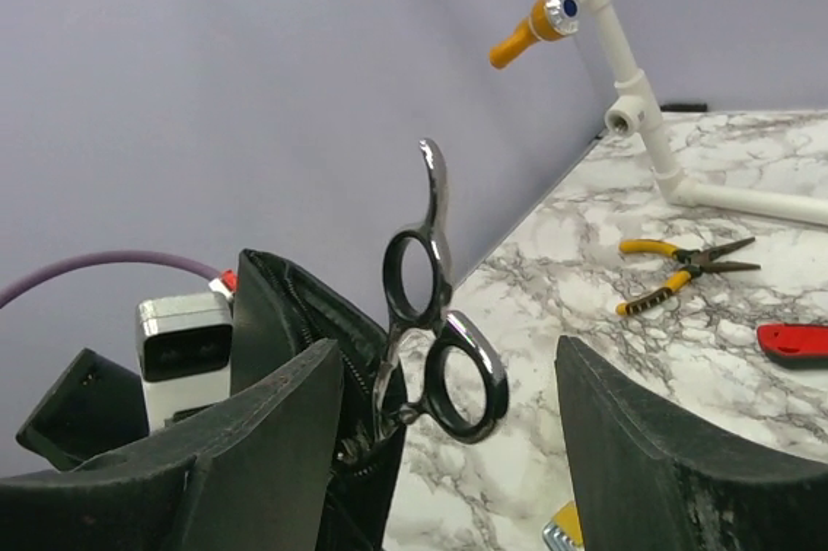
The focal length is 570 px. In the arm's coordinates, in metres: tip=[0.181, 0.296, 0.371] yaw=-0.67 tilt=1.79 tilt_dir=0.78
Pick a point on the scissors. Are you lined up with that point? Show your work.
Scissors: at (455, 333)
Spot straight below the gripper: (447, 352)
Error right in the picture ≈ 0.011 m
Error up in the picture ≈ -0.011 m (as if seen from straight overhead; perspective puts the point's pixel above the landing spot)
Picture right, in the arm's axes = (cos(yaw), sin(yaw)) = (cos(-0.67), sin(-0.67)) = (0.784, -0.621)
Picture up, in the arm's axes = (-sin(yaw), cos(yaw)) = (0.621, 0.784)
Move = error right · picture right + error up · picture up = 0.011 · (0.784, -0.621) + (-0.011) · (0.621, 0.784) = (0.002, -0.015) m
Goal = tip + move = (0.181, 0.296) + (0.002, -0.015) = (0.183, 0.281) m
Length of the move = √(0.002² + (-0.015)²) = 0.015 m
Lined up (within 0.02 m)? 0.015 < 0.02, so yes
